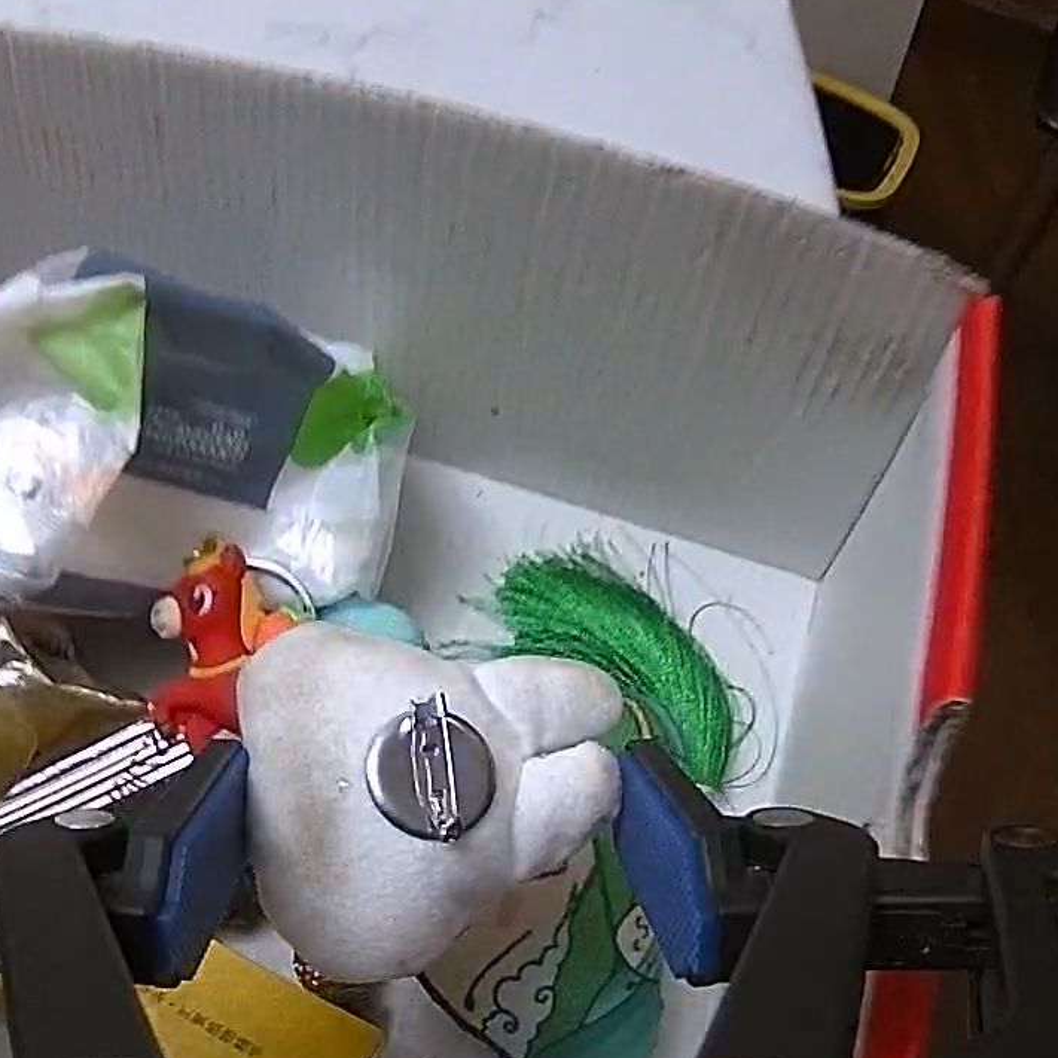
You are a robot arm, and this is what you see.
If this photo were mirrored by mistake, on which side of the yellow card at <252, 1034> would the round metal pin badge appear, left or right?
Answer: left
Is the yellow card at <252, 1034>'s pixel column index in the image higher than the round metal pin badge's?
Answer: no
